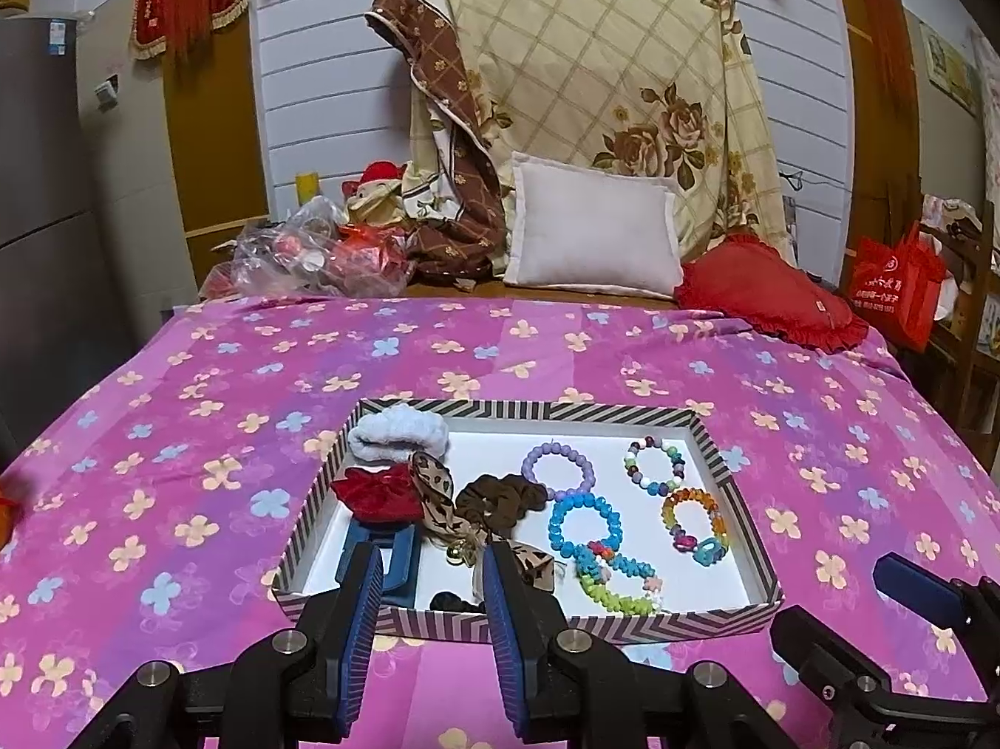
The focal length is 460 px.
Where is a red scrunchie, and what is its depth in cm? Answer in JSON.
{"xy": [378, 497], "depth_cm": 31.1}
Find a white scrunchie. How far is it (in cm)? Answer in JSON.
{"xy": [386, 437], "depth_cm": 38.4}
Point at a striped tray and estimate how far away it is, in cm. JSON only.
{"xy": [419, 624], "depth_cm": 25.3}
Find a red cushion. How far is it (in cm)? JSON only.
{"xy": [743, 281], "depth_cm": 70.6}
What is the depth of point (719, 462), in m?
0.334
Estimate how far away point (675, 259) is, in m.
0.872
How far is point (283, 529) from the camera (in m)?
0.354
